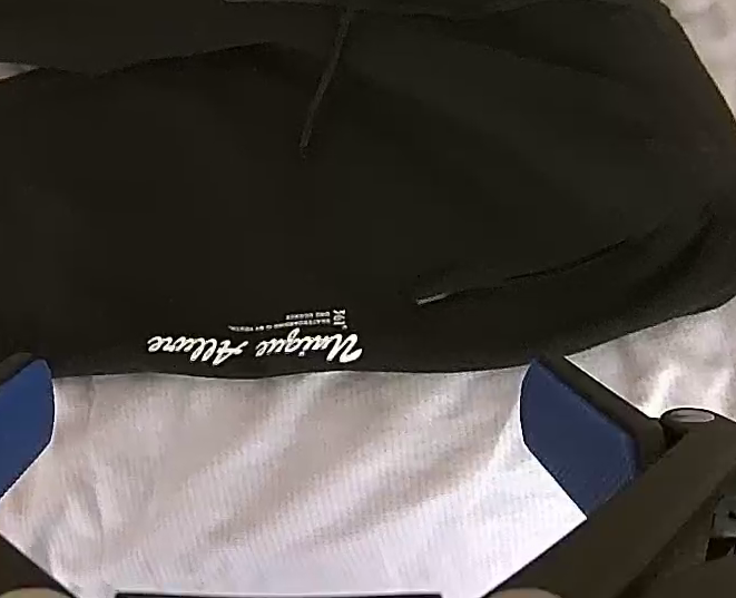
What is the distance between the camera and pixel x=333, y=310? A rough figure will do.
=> Pixel x=333, y=310 lies at roughly 0.40m from the camera.
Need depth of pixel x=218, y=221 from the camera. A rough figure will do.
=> Relative to the camera, pixel x=218, y=221 sits at a depth of 0.44m.
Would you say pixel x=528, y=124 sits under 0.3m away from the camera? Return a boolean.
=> false
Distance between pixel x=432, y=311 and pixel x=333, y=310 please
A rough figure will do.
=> The distance from pixel x=432, y=311 to pixel x=333, y=310 is 0.05m.
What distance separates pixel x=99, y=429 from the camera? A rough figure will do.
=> Along the camera's viewing axis, pixel x=99, y=429 is 0.39m out.
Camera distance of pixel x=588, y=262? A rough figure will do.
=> Pixel x=588, y=262 has a depth from the camera of 0.40m.
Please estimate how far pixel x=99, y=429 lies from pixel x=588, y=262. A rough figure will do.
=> Going straight from pixel x=99, y=429 to pixel x=588, y=262 covers 0.25m.
